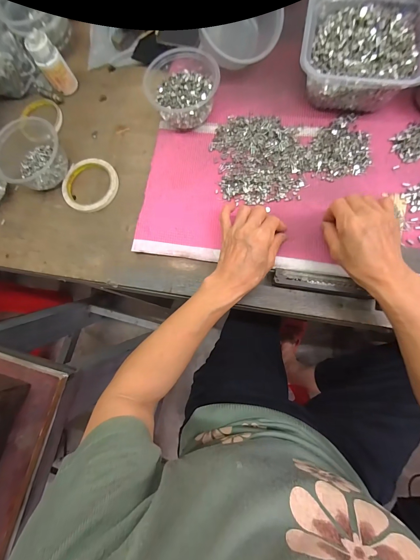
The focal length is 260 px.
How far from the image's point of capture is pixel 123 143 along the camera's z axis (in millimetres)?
470

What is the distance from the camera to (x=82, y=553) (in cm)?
16.6

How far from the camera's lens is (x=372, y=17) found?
384 mm

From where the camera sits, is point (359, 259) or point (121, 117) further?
point (121, 117)

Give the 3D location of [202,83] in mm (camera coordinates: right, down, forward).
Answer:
(-12, -319, 422)

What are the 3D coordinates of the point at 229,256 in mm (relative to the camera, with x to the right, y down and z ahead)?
(25, -31, 341)

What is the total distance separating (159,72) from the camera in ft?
1.39

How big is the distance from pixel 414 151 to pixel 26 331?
88.2 centimetres

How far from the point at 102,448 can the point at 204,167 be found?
1.327 ft

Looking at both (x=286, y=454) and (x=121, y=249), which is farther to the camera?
(x=121, y=249)

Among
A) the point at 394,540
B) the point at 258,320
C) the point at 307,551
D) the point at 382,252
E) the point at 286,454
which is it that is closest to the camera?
the point at 307,551

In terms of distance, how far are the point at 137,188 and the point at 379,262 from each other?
37.2cm

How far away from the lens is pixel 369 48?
1.288ft

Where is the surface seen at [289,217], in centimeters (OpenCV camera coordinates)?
(12.1, -9.5, 39.6)

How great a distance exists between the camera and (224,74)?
1.435 ft

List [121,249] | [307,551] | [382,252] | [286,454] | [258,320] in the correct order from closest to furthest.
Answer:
[307,551] < [382,252] < [286,454] < [121,249] < [258,320]

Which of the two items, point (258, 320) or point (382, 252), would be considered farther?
point (258, 320)

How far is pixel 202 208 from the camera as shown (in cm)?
41.8

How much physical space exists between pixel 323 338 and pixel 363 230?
2.713 ft

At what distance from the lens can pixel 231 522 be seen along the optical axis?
0.20 metres

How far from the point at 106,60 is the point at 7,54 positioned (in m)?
0.16

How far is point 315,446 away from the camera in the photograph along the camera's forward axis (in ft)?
1.24

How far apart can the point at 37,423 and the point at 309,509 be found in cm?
41.9
